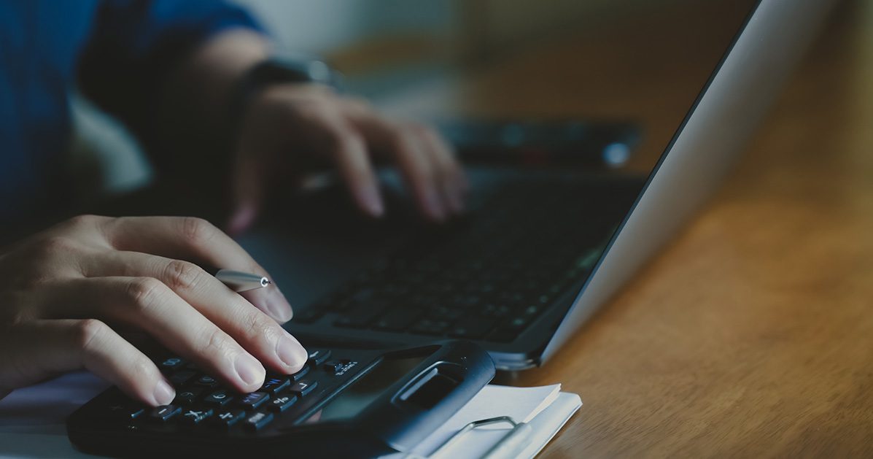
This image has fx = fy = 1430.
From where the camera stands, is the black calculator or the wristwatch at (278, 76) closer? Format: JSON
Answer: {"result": "black calculator"}
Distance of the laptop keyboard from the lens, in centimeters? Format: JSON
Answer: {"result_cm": 65.9}
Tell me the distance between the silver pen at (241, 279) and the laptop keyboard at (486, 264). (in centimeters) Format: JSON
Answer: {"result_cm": 14.5}
